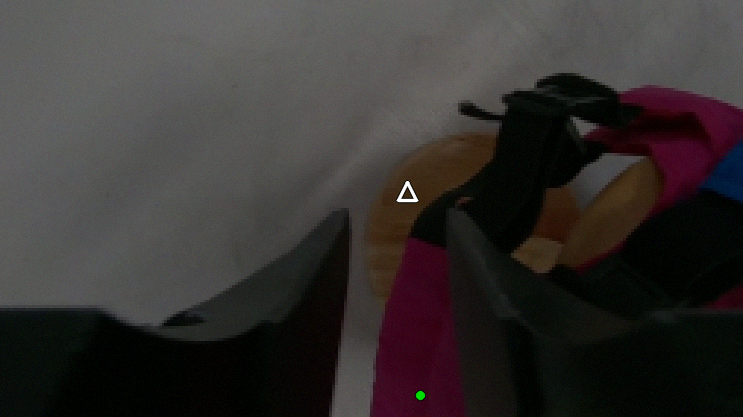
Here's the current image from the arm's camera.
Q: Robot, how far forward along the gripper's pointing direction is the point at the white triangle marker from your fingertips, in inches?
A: approx. 4 inches
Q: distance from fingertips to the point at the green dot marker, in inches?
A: approx. 3 inches
